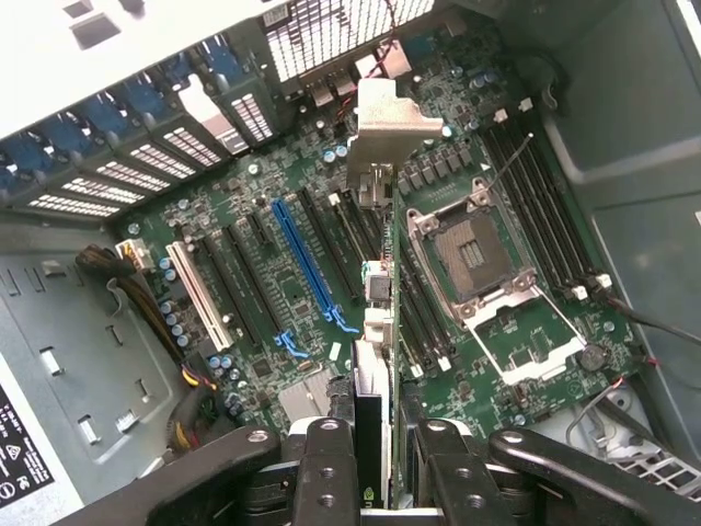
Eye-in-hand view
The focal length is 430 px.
So how far away from us is the empty CPU socket at (x=472, y=254) in this picture? Report lengths in millimetres. Number only.
328
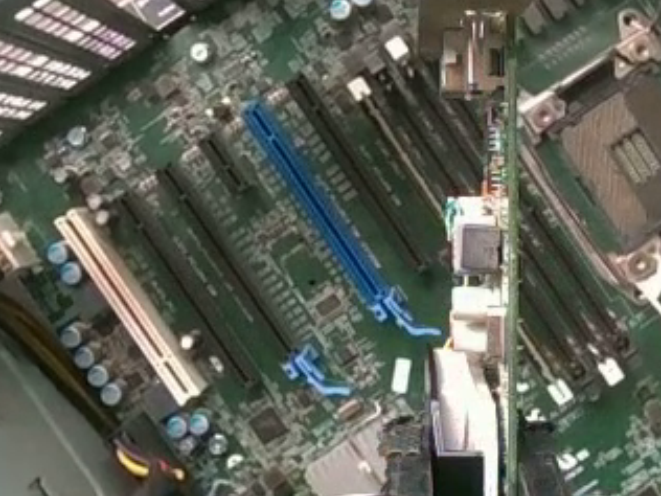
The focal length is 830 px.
So how far away from us is the CPU socket at (x=645, y=149) in this picture? Report lengths in millimetres. Number only.
314
